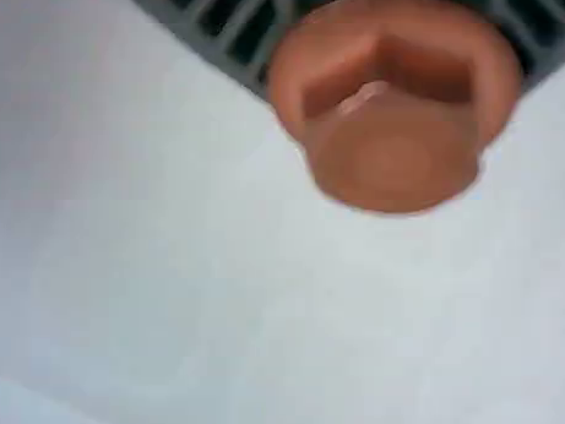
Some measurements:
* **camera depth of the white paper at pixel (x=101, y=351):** 12.6 inches
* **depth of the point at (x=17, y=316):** 12.6 inches
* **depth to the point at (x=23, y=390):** 12.0 inches
